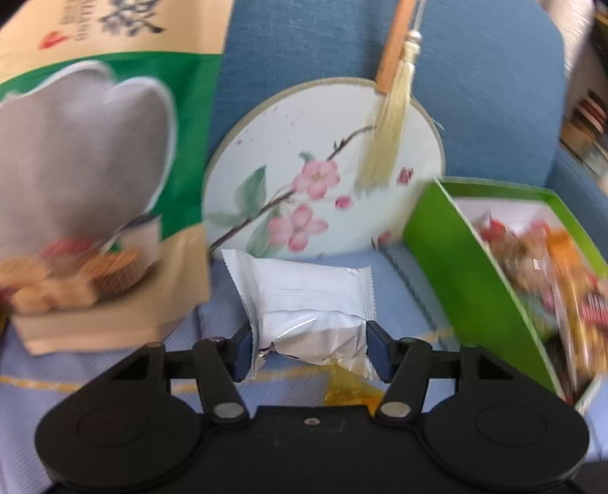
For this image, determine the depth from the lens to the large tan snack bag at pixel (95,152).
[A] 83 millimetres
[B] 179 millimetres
A
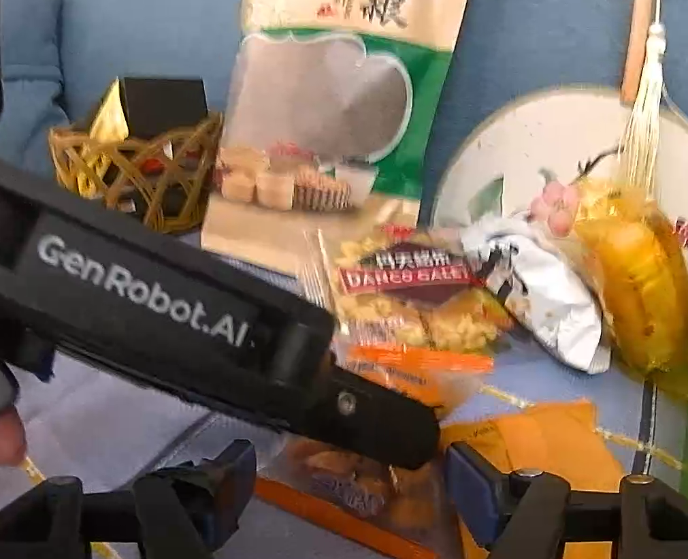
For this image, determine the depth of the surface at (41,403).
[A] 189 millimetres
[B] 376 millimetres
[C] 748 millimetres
A
